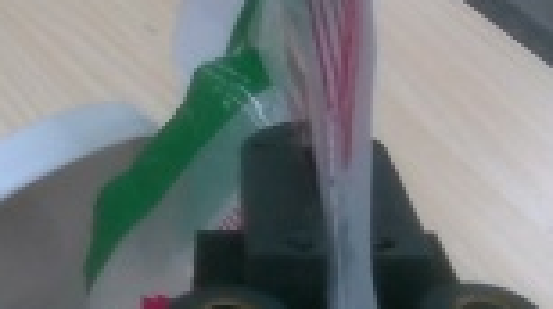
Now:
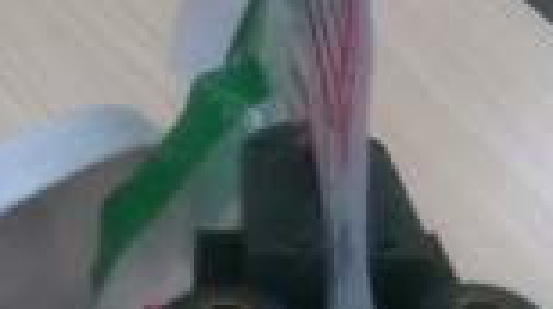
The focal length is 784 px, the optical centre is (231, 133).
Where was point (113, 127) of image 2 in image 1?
[110, 121]
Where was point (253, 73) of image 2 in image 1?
[253, 63]
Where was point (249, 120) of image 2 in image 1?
[251, 108]
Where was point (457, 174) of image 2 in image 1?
[447, 197]
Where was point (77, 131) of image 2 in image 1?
[85, 122]
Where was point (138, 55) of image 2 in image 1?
[133, 91]
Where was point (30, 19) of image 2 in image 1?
[28, 59]
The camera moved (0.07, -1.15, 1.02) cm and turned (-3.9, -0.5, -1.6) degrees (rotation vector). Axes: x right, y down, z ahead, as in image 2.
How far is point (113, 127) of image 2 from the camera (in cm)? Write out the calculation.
In image 1: (110, 121)
Lens distortion: small
Without the rotation = (110, 121) rotated by (3.9, 0.5, 1.6) degrees = (118, 64)
Parallax in y = 64 - 127 = -63 px
Pixels from centre = 64 - 133 = -69 px
Depth = (focal length * move down - pixels from centre * move ahead) / parallax = (784 * (-1.15) - (-69) * 1.02) / (-63) = (-901.6 - (-70.38)) / (-63) = -831.22 / (-63) = 13.2 cm
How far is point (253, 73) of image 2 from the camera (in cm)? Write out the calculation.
In image 1: (253, 63)
Lens distortion: small
Without the rotation = (253, 63) rotated by (3.9, 0.5, 1.6) degrees = (263, 10)
Parallax in y = 10 - 73 = -63 px
Pixels from centre = 10 - 133 = -123 px
Depth = (focal length * move down - pixels from centre * move ahead) / parallax = (784 * (-1.15) - (-123) * 1.02) / (-63) = (-901.6 - (-125.46)) / (-63) = -776.14 / (-63) = 12.3 cm
